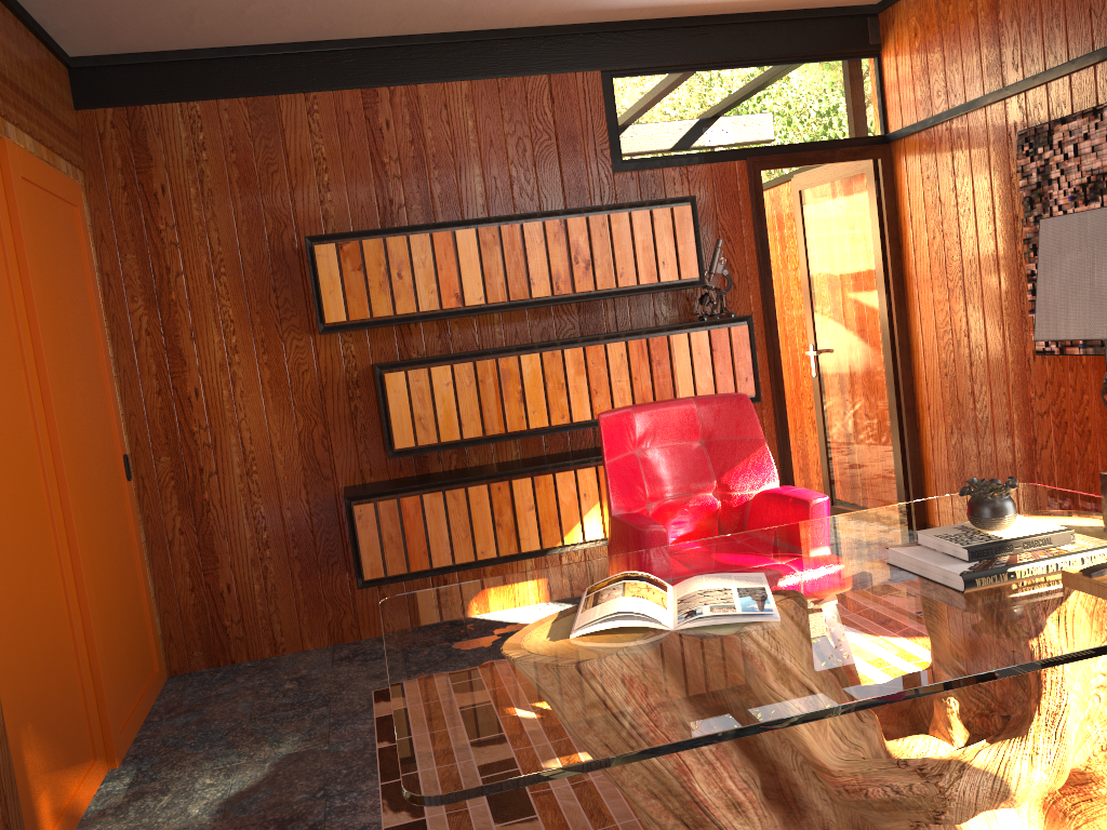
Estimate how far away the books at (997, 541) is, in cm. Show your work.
Opposite edges: (931, 548), (1063, 526)
Real size ≈ 29.3 cm
Size in pixels = sqrt((1063 - 931)^2 + (548 - 526)^2) = 134 px
Focal length ≈ 960 px
Depth = focal length * real size / size in pixels = 960 * 29.3 / 134 = 209.9 cm
